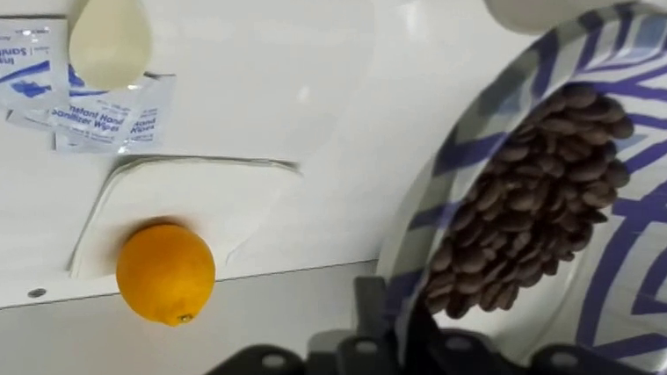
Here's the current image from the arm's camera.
1. Would you say pixel <322, 36> lies more than 50 cm from where the camera is?
nope
2. The bowl at <661, 211> is less than 8 cm from camera, true?
nope
3. depth of pixel <215, 312>
No need to be exact.
approximately 50 cm
4. What depth does the camera see pixel <365, 58> at? No need to be exact.
approximately 36 cm
5. Taking depth into account, what's the distance between pixel <622, 122> and the bowl at <661, 211>? No need to be exact.
approximately 3 cm
6. What distance separates pixel <365, 58> from pixel <46, 32>? No need to be exact.
approximately 17 cm
